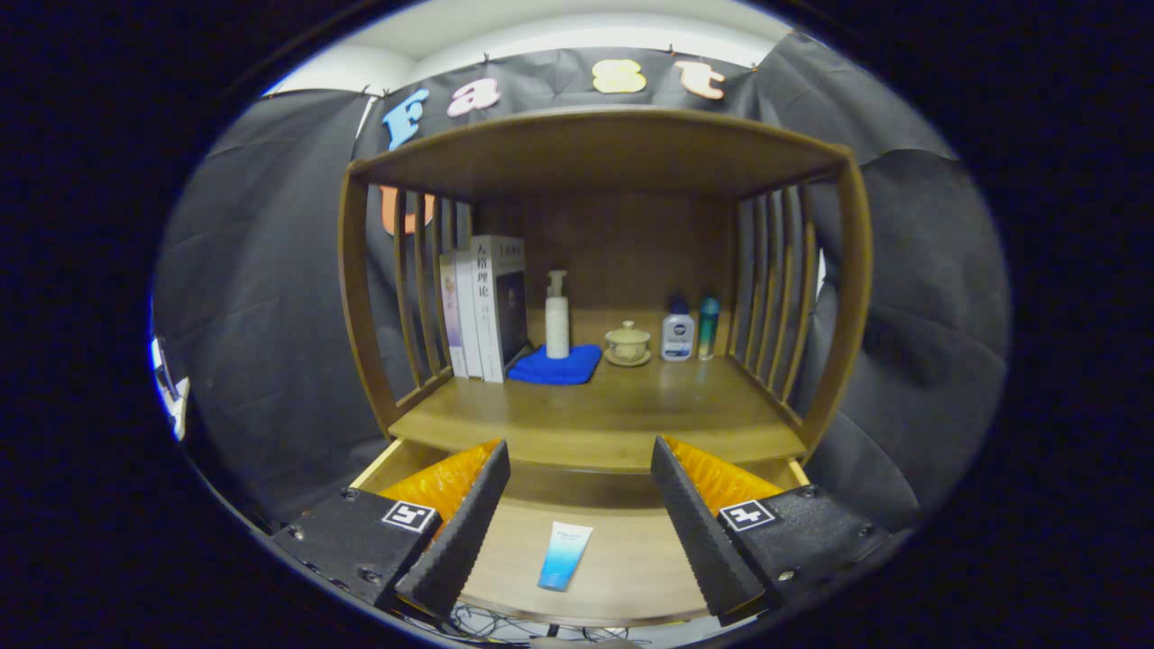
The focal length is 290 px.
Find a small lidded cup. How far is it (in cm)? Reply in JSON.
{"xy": [627, 343], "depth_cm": 49.9}
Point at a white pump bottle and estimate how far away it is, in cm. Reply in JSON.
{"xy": [557, 317], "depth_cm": 53.9}
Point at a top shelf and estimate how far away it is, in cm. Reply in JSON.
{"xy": [604, 149], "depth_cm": 26.9}
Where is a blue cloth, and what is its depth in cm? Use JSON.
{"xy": [556, 365], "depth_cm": 50.1}
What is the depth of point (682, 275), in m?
0.527
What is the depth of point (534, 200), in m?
0.513
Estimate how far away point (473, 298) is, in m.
0.424
